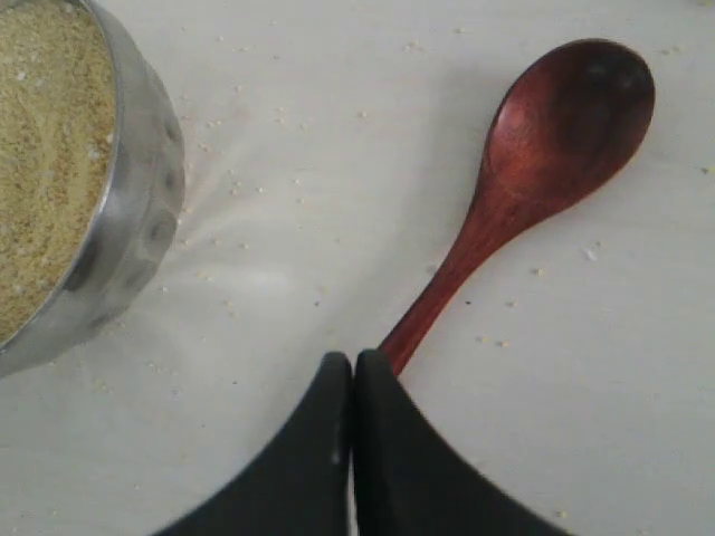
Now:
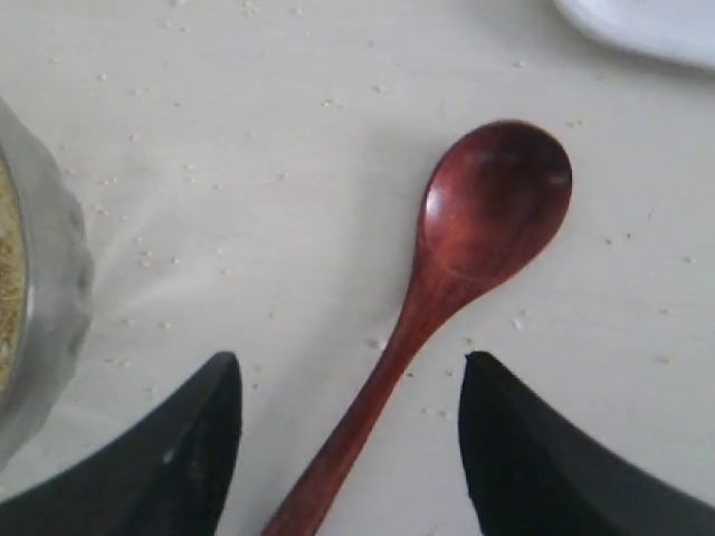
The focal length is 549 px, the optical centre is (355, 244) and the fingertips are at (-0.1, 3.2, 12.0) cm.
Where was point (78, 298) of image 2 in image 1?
[165, 197]
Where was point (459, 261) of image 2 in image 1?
[525, 184]
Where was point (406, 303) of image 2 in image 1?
[464, 224]
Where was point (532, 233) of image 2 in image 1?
[608, 155]
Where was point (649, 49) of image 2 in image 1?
out of view
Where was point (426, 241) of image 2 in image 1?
[490, 166]
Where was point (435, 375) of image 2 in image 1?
[494, 304]
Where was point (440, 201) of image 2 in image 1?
[510, 127]
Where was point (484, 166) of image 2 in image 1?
[559, 89]
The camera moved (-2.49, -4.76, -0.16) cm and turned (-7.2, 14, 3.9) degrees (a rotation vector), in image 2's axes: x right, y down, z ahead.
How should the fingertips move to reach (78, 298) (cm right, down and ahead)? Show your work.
In image 1: (165, 197)
Lens distortion: small
Corrected for the turn = (165, 197) rotated by (7.2, -14, -3.9) degrees = (-14, 135)
Disparity in y = 135 - 298 = -163 px
Pixels from centre = 135 - 244 = -109 px
Depth = (focal length * move down - pixels from centre * move ahead) / disparity = (549 * (-4.76) - (-109) * (-0.16)) / (-163) = (-2613.24 - 17.44) / (-163) = -2630.68 / (-163) = 16.1 cm
Right of the camera = (x - centre x) * depth / focal length = (78 - 355) * 16.1 / 549 = -8.1 cm
Down from the camera = (y - centre y) * depth / focal length = (298 - 244) * 16.1 / 549 = 1.6 cm
Offset = (right, down, depth) - fingertips = (-8.1, 1.6, 16.1) - (-0.1, 3.2, 12.0) = (-8.0, -1.6, 4.1) cm
If I closed now, would that point be between the fingertips? no
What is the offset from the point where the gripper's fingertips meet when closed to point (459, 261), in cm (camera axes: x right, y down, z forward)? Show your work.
In image 1: (525, 184)
Lens distortion: small
Corrected for the turn = (525, 184) rotated by (7.2, -14, -3.9) degrees = (381, 110)
Disparity in y = 110 - 261 = -151 px
Pixels from centre = 110 - 244 = -134 px
Depth = (focal length * move down - pixels from centre * move ahead) / disparity = (549 * (-4.76) - (-134) * (-0.16)) / (-151) = (-2613.24 - 21.44) / (-151) = -2634.68 / (-151) = 17.4 cm
Right of the camera = (x - centre x) * depth / focal length = (459 - 355) * 17.4 / 549 = 3.3 cm
Down from the camera = (y - centre y) * depth / focal length = (261 - 244) * 17.4 / 549 = 0.5 cm
Offset = (right, down, depth) - fingertips = (3.3, 0.5, 17.4) - (-0.1, 3.2, 12.0) = (3.4, -2.7, 5.4) cm
If I closed now, would that point be between the fingertips? no
